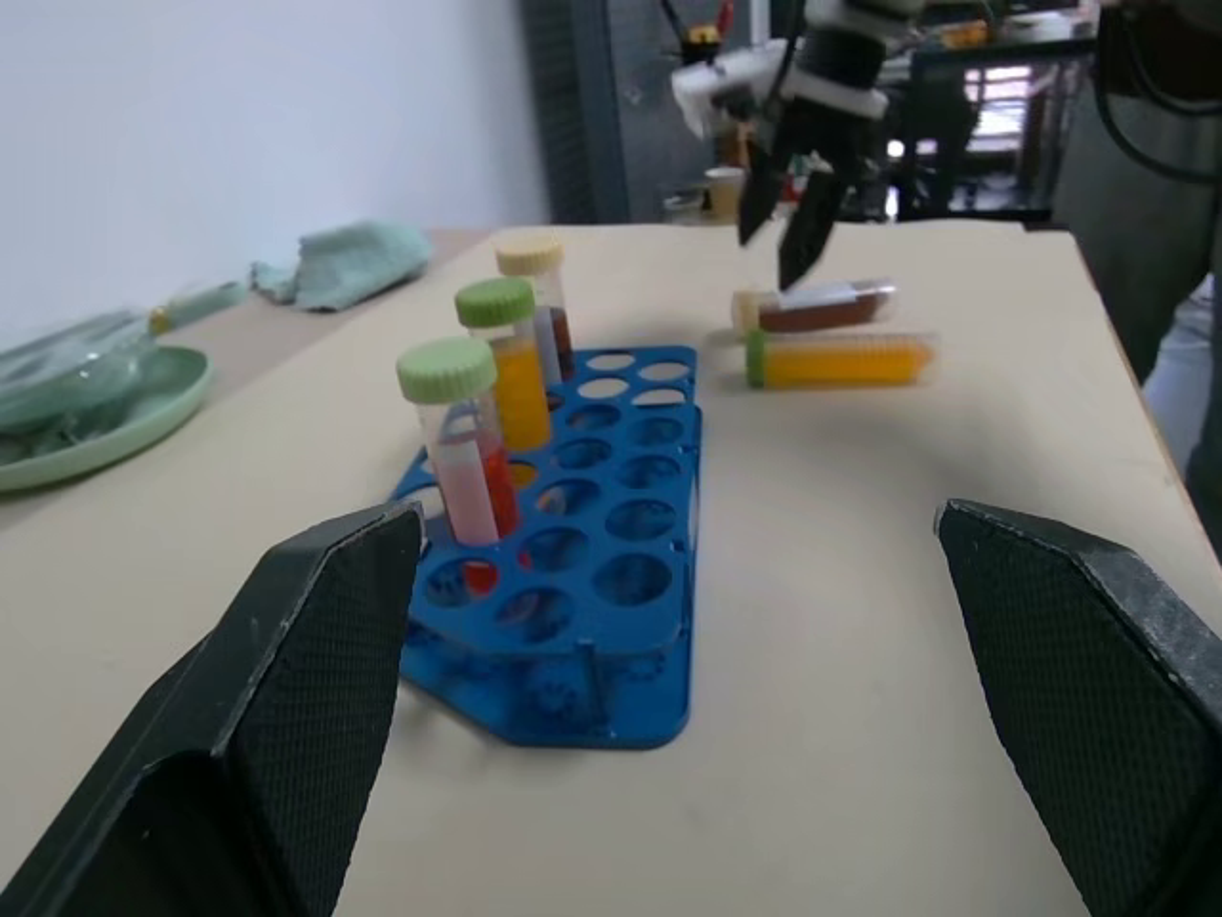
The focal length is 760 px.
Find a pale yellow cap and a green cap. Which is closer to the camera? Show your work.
Pale yellow cap: at (527, 256), depth ~ 37.5 cm
Green cap: at (447, 371), depth ~ 25.1 cm
Compare the depths: 25.1 < 37.5
Answer: green cap
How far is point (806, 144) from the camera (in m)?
0.438
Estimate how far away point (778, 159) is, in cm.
45.2
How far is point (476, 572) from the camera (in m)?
0.284
